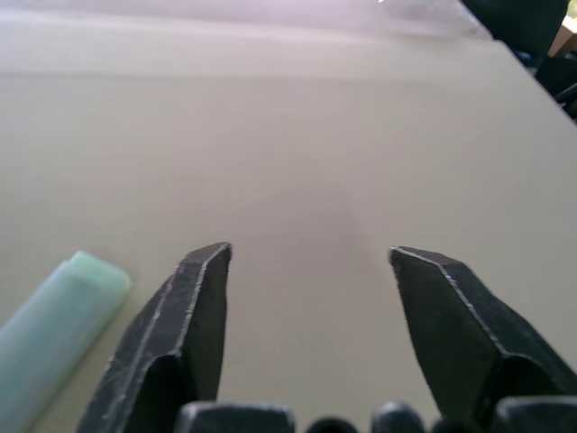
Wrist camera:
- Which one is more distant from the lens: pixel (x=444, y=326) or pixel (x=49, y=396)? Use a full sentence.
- For pixel (x=444, y=326) versus pixel (x=49, y=396), the deeper object is pixel (x=49, y=396).
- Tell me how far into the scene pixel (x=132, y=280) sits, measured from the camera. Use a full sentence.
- From the viewpoint of this photo, pixel (x=132, y=280) is 147 mm away.
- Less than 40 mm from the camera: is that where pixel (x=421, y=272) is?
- No.
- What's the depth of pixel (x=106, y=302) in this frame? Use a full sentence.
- Relative to the camera, pixel (x=106, y=302) sits at a depth of 141 mm.
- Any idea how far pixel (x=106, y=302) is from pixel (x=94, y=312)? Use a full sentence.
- The vector from pixel (x=106, y=302) to pixel (x=94, y=312) has a length of 6 mm.
